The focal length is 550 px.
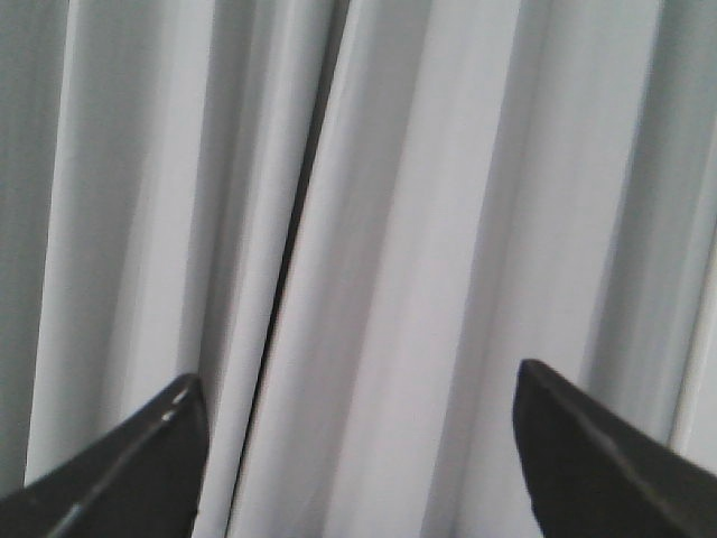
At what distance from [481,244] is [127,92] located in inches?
17.25

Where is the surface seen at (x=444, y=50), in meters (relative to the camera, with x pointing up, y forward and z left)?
(0.236, 0.639, -0.103)

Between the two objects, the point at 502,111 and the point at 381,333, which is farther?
the point at 381,333

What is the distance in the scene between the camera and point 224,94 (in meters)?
0.60

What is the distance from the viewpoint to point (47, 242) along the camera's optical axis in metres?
0.63

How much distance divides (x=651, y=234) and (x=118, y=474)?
723 millimetres

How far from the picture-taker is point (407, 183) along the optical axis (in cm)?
66.2

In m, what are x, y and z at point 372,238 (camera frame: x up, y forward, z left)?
(0.022, 0.674, -0.021)

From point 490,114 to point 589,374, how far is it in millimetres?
347

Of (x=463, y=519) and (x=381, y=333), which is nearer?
(x=381, y=333)

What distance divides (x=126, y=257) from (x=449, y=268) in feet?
1.26

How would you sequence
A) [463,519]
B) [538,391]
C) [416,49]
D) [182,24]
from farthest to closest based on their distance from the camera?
[463,519] > [416,49] > [182,24] > [538,391]

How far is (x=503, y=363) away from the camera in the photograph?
0.71 meters

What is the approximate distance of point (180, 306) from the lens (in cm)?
61.6

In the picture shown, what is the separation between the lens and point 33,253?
639 mm

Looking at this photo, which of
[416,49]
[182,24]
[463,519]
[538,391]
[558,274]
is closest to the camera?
[538,391]

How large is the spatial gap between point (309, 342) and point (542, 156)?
1.180ft

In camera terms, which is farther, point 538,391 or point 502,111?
point 502,111

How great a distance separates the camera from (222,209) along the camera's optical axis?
0.63 m

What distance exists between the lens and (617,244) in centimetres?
68.3

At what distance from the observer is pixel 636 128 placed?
25.56 inches

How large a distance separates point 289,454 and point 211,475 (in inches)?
3.67

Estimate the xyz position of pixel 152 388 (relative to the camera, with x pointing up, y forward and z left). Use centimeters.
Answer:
(-15.2, 63.7, 23.2)
